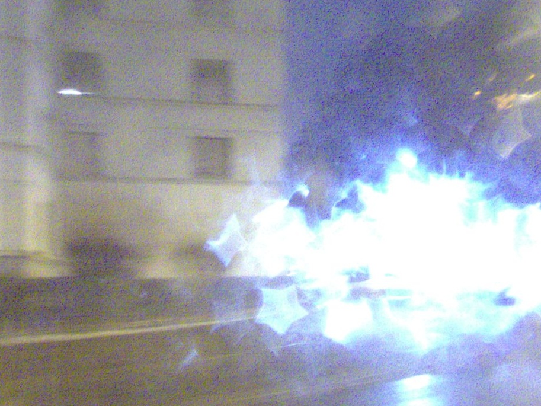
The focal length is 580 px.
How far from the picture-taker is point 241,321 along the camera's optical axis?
13661 millimetres

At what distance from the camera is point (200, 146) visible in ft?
78.0

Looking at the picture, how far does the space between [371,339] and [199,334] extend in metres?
3.45

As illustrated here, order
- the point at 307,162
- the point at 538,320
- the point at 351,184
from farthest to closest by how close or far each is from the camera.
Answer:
1. the point at 307,162
2. the point at 351,184
3. the point at 538,320

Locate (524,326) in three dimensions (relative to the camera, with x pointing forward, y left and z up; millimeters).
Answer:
(12575, -5394, -2558)

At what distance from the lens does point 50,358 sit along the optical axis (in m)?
8.77

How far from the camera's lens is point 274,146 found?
24264 millimetres

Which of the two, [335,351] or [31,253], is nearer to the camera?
[335,351]

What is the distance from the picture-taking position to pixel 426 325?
13080 millimetres

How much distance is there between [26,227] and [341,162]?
102ft

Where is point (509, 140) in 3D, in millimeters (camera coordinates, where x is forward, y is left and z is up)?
(32971, -12937, 3212)

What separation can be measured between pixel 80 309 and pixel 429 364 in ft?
22.3

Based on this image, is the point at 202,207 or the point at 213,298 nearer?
the point at 213,298

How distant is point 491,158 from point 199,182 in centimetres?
1447

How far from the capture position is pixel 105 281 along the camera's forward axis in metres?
11.9

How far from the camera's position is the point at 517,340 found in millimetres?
11125

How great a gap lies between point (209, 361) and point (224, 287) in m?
6.79

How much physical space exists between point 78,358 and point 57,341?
2.02 meters

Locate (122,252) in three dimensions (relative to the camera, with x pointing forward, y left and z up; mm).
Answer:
(14509, 3759, -1193)

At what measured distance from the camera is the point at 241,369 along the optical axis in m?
7.68

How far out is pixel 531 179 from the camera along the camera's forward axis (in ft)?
95.2

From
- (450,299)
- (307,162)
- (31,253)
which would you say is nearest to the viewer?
(450,299)
